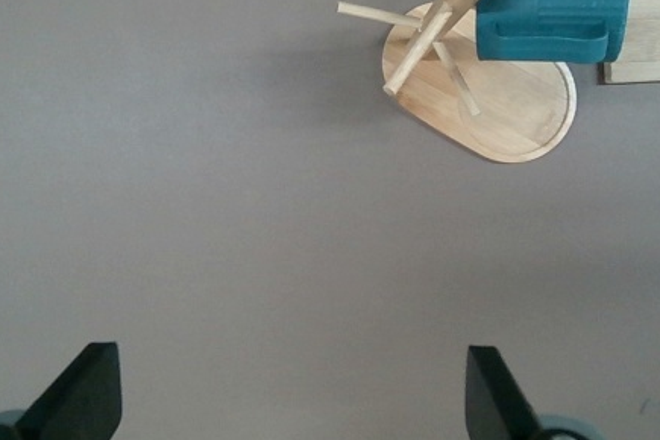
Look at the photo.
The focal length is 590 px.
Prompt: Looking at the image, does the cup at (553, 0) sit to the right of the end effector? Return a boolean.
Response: True

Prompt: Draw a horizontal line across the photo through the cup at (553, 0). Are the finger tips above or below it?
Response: Below.

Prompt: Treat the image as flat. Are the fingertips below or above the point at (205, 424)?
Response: Above.

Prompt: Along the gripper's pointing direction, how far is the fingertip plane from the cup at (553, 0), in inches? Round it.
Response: 9 inches.

